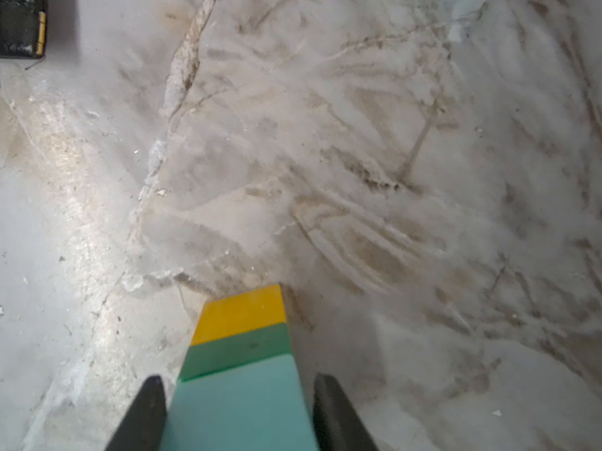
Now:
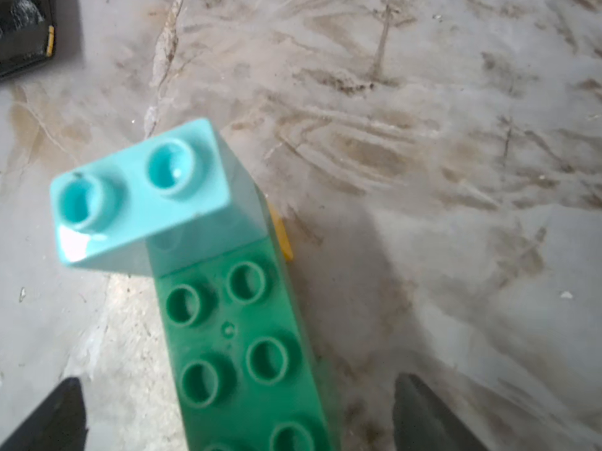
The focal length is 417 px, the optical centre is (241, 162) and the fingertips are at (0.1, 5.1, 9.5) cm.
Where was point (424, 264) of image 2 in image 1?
[397, 367]
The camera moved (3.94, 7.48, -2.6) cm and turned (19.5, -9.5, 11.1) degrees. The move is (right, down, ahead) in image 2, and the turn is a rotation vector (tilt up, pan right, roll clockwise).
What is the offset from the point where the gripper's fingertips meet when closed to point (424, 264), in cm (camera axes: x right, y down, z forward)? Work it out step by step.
Same point in image 1: (397, 367)
Lens distortion: small
Corrected for the turn = (397, 367) rotated by (-19.5, 9.5, -11.1) degrees = (613, 565)
Disparity in y = 565 - 264 = 301 px
Pixels from centre = 565 - 162 = 403 px
Depth = (focal length * move down - pixels from centre * move ahead) / disparity = (417 * 7.48 - 403 * (-2.6)) / 301 = (3119.16 - (-1047.8)) / 301 = 4166.96 / 301 = 13.8 cm
Right of the camera ≈ 6.1 cm
Down from the camera ≈ 3.2 cm
From the fingertips = (right, down, depth) - fingertips = (6.1, 3.2, 13.8) - (0.1, 5.1, 9.5) = (6.0, -1.9, 4.3) cm
Between the fingers? no
